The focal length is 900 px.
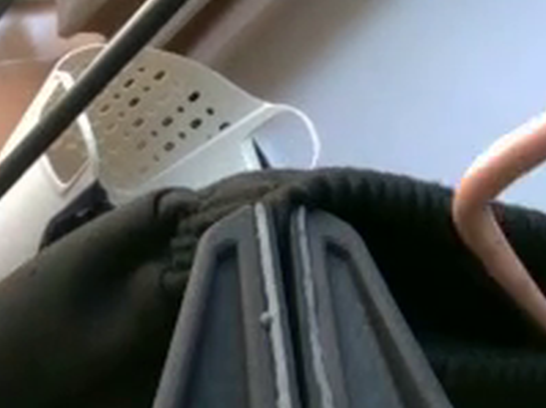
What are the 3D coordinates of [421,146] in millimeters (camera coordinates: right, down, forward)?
(262, -102, 1647)

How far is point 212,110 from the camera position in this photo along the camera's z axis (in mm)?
1433

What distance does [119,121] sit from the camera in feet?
4.776

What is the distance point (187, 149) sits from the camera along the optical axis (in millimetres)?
1480

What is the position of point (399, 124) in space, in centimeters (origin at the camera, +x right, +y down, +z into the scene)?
(22.3, -14.2, 165.4)

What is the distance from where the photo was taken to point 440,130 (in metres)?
1.620

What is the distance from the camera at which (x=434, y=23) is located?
1570mm

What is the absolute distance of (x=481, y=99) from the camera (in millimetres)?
1573

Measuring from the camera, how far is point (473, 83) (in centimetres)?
157.3

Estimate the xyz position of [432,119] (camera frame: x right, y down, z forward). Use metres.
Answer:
(0.277, -0.148, 1.624)

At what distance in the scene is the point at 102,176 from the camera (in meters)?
1.531

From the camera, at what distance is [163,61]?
54.25 inches
